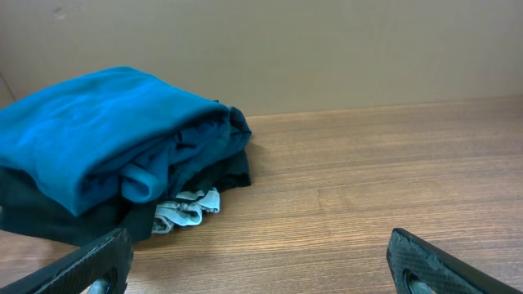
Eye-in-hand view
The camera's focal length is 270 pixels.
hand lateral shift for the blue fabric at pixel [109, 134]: 14 cm left
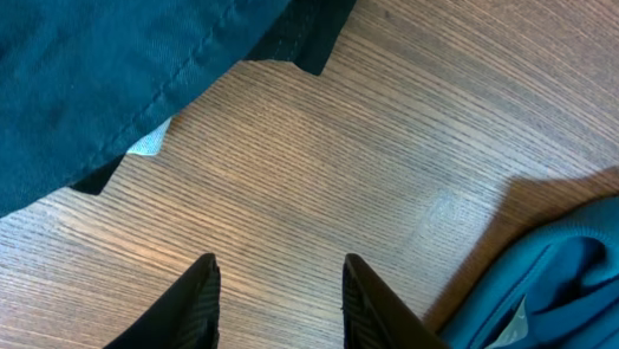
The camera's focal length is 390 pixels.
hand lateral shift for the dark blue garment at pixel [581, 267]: 17 cm right
